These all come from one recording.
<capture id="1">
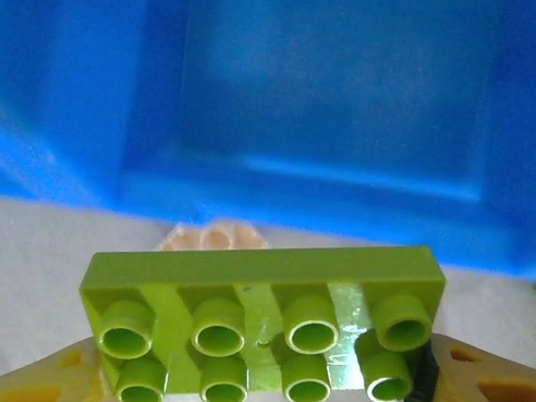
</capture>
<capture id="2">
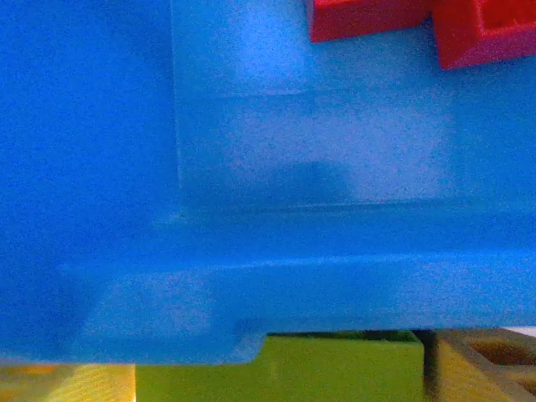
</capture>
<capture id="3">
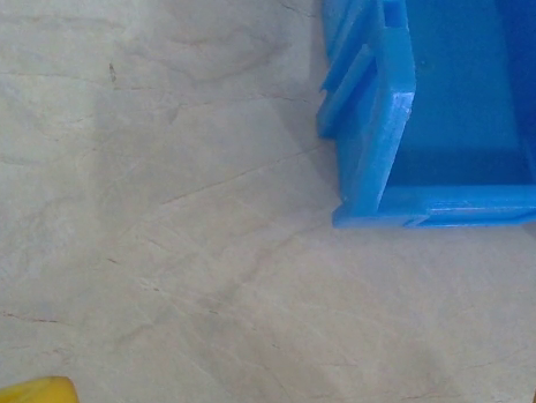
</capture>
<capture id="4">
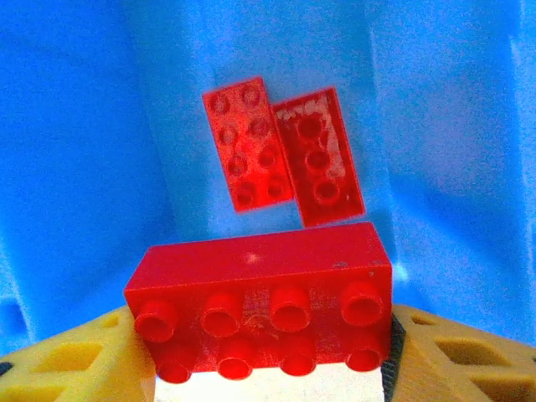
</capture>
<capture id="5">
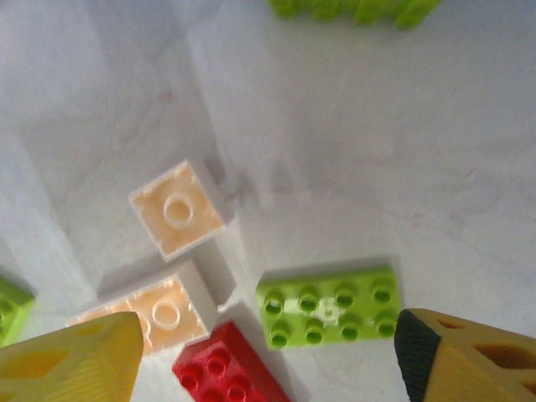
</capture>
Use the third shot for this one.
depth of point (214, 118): 27.1 cm
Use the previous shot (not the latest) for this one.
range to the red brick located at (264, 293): 7.6 cm
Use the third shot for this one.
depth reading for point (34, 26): 27.0 cm
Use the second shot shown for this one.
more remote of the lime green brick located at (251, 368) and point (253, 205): point (253, 205)
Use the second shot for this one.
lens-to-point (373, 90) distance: 9.7 cm
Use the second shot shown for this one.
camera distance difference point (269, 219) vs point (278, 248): 3.3 cm
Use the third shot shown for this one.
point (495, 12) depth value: 31.5 cm
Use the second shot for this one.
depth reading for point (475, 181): 9.5 cm
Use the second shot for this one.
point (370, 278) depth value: 4.5 cm
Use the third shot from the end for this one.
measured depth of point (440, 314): 26.0 cm
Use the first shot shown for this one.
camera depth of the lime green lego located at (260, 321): 7.8 cm
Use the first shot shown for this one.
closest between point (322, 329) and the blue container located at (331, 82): point (322, 329)
